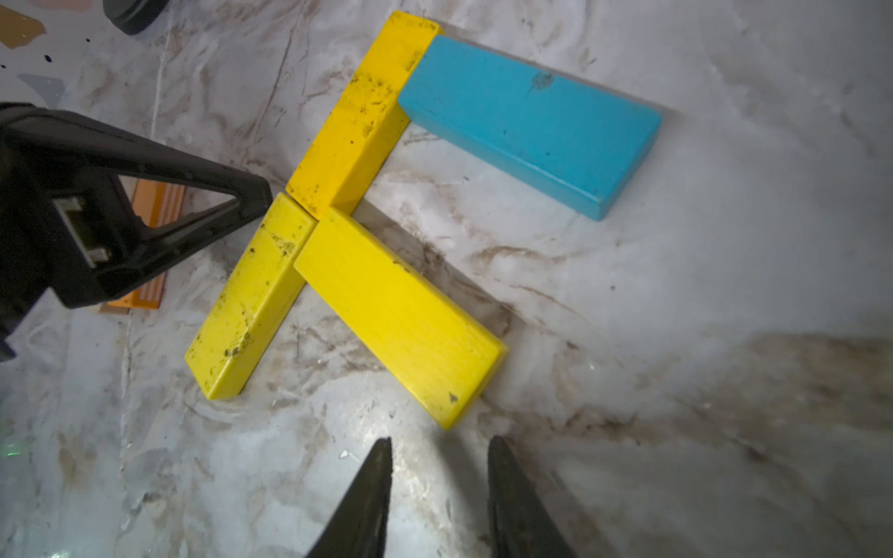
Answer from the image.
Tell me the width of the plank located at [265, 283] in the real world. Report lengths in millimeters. 32
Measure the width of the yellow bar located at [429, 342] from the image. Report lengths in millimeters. 30
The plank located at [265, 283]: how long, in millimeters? 89
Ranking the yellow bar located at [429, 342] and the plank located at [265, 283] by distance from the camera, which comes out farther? plank
